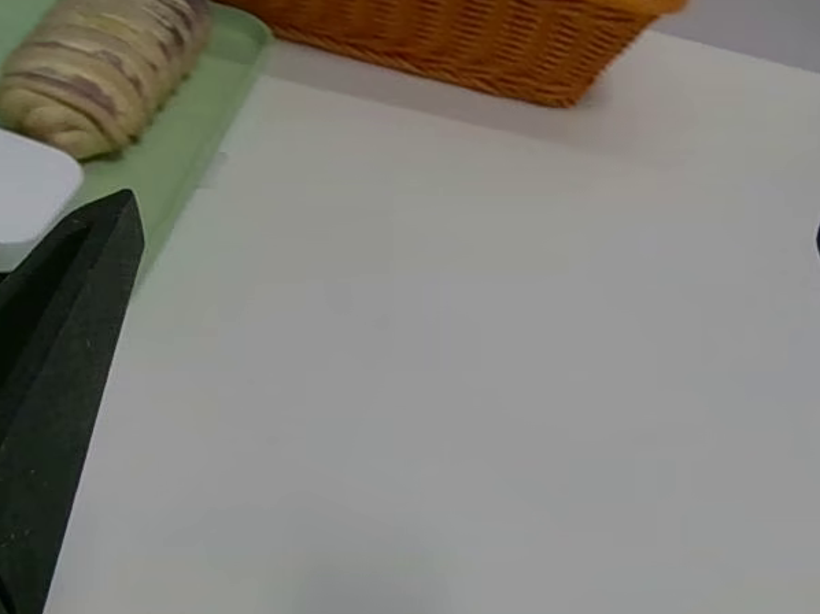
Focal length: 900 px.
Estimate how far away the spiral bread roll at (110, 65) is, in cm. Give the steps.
Real size ≈ 6.4 cm
Edges: (46, 15), (161, 105)
Size in pixels = √((161 − 46)² + (105 − 15)²) = 146 px
Distance from the camera = focal length × real size ÷ size in pixels = 900 × 6.4 ÷ 146 = 39.5 cm
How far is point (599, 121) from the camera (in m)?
0.529
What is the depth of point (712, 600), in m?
0.278
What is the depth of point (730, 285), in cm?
42.3
